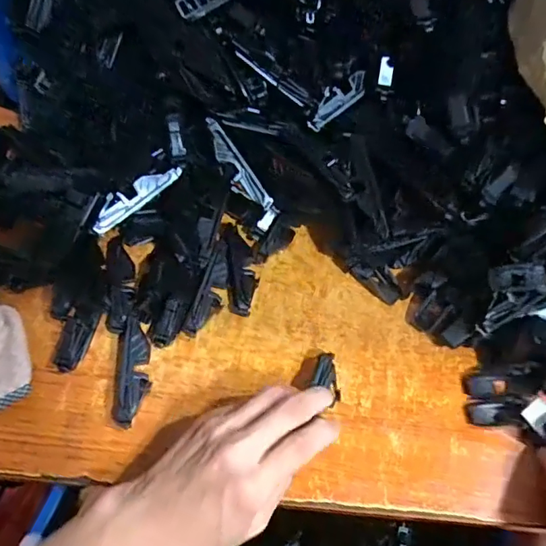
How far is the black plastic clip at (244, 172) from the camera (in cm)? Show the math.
Edges: (205, 118), (271, 225)
Actual size ≈ 9.9 cm
Size in the image = √((271 - 205)² + (225 - 118)²) = 126 px
Focal length ≈ 490 px
Depth = focal length · actual size / size in the image = 490 · 9.9 / 126 = 38.5 cm
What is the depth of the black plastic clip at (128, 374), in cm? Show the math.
Edges: (136, 317), (125, 428)
Actual size ≈ 7.7 cm
Size in the image = √((136 - 125)² + (428 - 317)²) = 112 px
Depth = focal length · actual size / size in the image = 490 · 7.7 / 112 = 33.7 cm
